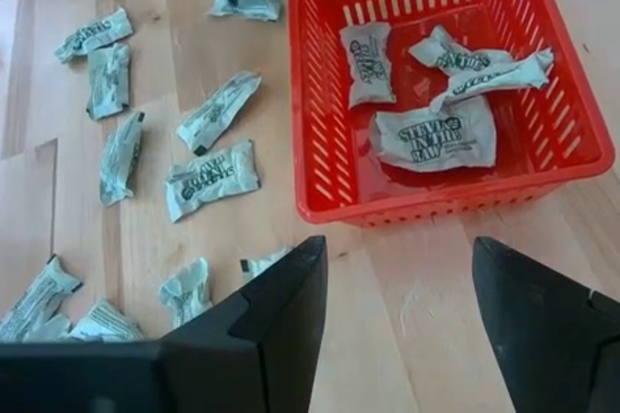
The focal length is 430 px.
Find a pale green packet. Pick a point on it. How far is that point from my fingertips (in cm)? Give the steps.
Where the fingertips would meet: at (402, 254), depth ~ 11.0 cm
Pale green packet: at (106, 30), depth ~ 30.4 cm
Ahead = object depth - fingertip depth = 30.4 - 11.0 = 19.4 cm
Right of the fingertips ~ -19.5 cm
Down from the fingertips ~ -12.7 cm
Total distance = sqrt(ahead**2 + right**2 + down**2) = sqrt(19.4**2 + (-19.5)**2 + (-12.7)**2) = 30.3 cm
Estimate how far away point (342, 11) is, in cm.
24.4
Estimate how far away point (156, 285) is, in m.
0.220
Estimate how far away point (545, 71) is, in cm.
17.3
